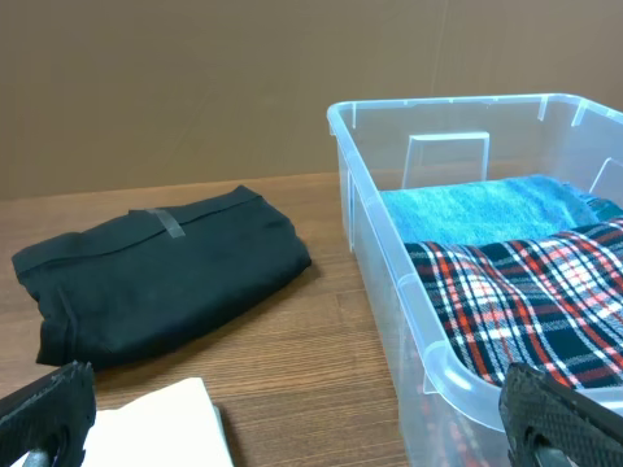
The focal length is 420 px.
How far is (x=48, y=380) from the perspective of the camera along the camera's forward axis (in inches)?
3.12

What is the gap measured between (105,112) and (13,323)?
0.297 metres

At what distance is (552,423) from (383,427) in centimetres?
21.7

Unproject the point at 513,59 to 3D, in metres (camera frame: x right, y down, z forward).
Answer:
(0.277, -0.240, 0.582)

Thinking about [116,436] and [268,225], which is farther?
[268,225]

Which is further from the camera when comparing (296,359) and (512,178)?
(512,178)

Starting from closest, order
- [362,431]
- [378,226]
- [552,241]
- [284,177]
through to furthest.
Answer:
[378,226], [362,431], [552,241], [284,177]

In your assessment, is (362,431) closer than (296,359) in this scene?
Yes

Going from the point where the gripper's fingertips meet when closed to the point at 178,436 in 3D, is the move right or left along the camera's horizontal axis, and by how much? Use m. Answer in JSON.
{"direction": "left", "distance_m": 0.074}

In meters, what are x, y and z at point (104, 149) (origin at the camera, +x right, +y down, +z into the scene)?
(-0.283, -0.115, 0.568)

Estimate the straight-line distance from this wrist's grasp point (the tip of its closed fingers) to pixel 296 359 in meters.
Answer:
0.237

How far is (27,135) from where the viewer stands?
0.542 meters

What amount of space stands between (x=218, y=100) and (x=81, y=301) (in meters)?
0.341

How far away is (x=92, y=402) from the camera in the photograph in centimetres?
9.4

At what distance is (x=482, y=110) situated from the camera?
18.21 inches

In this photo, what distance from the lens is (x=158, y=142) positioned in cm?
57.3

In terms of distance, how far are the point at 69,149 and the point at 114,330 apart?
14.58 inches

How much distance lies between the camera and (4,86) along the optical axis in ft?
1.665

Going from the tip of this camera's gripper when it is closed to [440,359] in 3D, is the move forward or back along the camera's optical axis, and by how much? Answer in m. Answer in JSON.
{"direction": "forward", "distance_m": 0.055}

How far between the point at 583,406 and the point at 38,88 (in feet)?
2.053

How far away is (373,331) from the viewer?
34.8cm

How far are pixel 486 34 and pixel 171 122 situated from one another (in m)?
0.433

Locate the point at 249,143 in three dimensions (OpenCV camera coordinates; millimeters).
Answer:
(-87, -127, 592)

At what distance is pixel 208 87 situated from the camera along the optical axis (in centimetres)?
54.3

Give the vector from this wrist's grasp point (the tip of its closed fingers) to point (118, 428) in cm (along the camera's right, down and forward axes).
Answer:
(-11.2, 8.3, 15.2)

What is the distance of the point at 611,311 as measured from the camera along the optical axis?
274 mm

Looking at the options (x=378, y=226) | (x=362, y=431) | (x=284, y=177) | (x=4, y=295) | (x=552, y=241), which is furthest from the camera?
(x=284, y=177)
